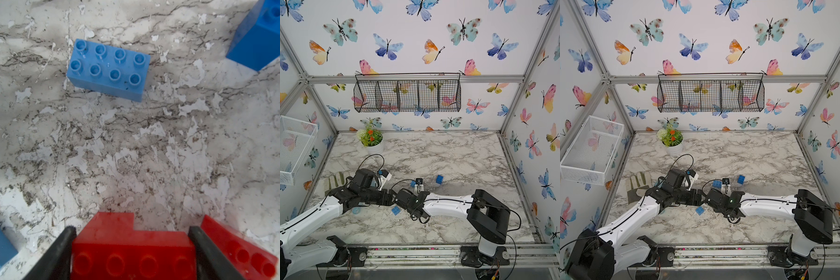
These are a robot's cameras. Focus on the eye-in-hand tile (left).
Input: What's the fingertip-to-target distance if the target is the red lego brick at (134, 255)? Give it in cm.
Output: 1.8 centimeters
